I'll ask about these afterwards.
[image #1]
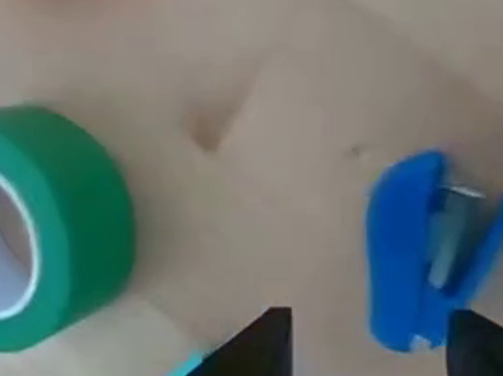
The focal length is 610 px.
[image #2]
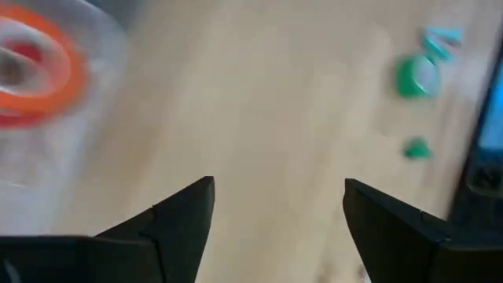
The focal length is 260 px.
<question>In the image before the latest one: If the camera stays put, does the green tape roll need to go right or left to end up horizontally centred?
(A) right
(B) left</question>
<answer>A</answer>
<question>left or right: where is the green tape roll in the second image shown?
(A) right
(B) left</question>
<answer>A</answer>
